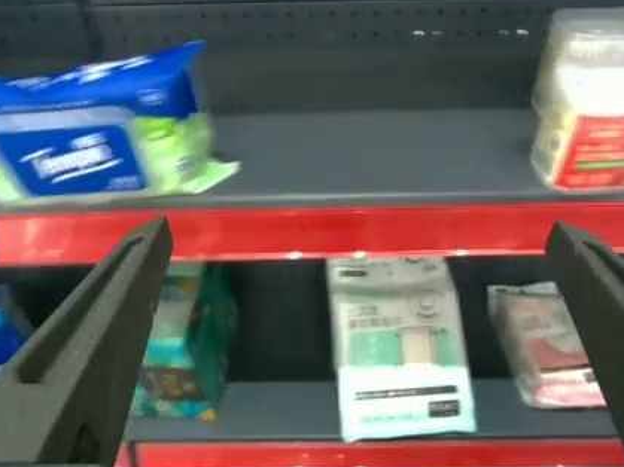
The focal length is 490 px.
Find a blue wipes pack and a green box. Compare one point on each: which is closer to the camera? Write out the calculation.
Blue wipes pack: pixel (93, 131), depth ≈ 32.3 cm
Green box: pixel (179, 391), depth ≈ 60.4 cm
Depths: 32.3 < 60.4
Closer: blue wipes pack
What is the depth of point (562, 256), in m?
0.123
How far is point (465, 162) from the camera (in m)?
0.393
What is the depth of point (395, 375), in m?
0.637
